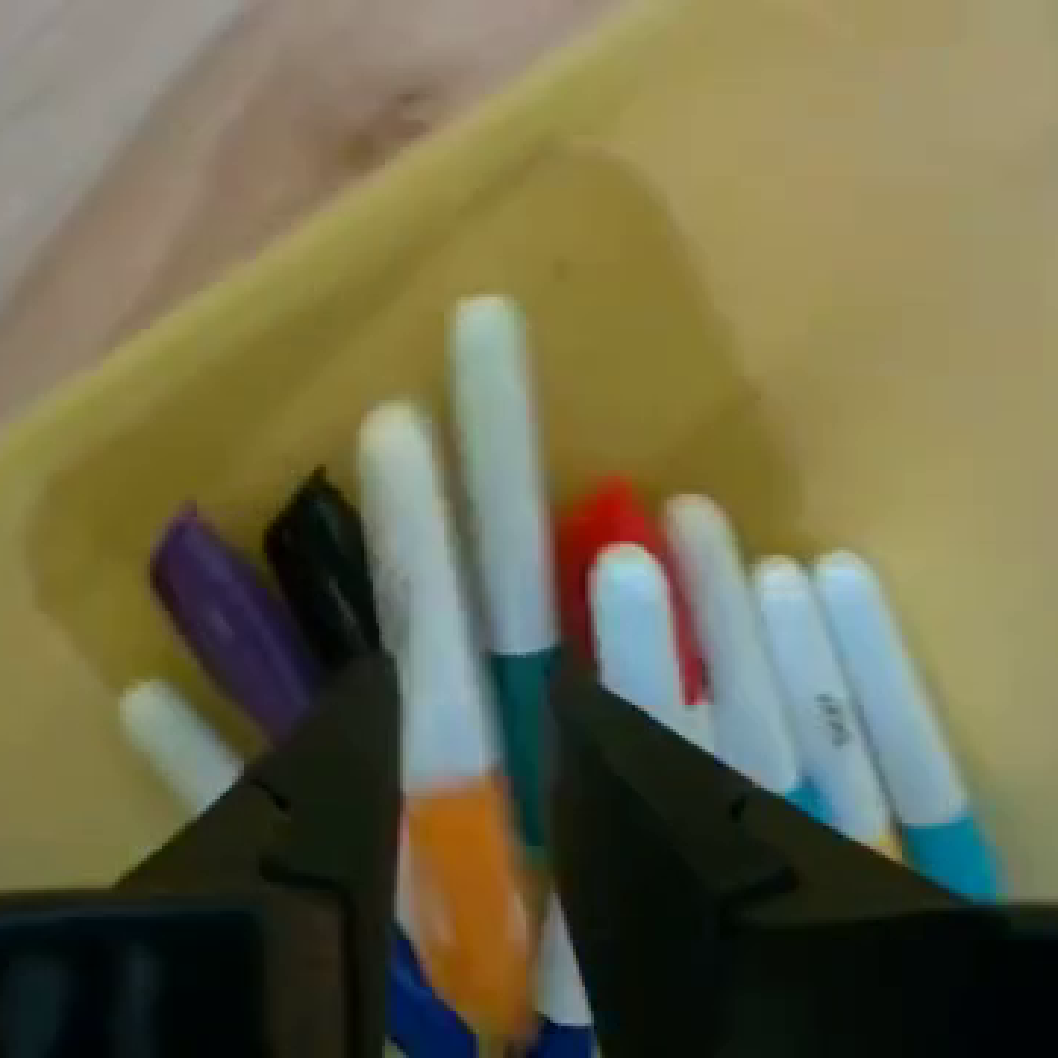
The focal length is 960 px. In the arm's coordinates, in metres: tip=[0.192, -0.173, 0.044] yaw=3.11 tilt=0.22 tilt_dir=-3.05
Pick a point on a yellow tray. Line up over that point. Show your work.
Yellow tray: at (915, 324)
Spot straight below the gripper: (432, 626)
Error right in the image: about 0.080 m
Error up in the image: about 0.037 m
Image right, in the arm's axes = (cos(yaw), sin(yaw)) = (cos(3.11), sin(3.11)) = (-1.000, 0.032)
Image up, in the arm's axes = (-sin(yaw), cos(yaw)) = (-0.032, -1.000)
Move = error right * image right + error up * image up = 0.080 * (-1.000, 0.032) + 0.037 * (-0.032, -1.000) = (-0.081, -0.034) m
New position = tip + move = (0.192, -0.173) + (-0.081, -0.034) = (0.111, -0.207) m
Length of the move = sqrt((-0.081)^2 + (-0.034)^2) = 0.088 m
Lined up to begin with (within 0.02 m)? 0.088 >= 0.02, so no
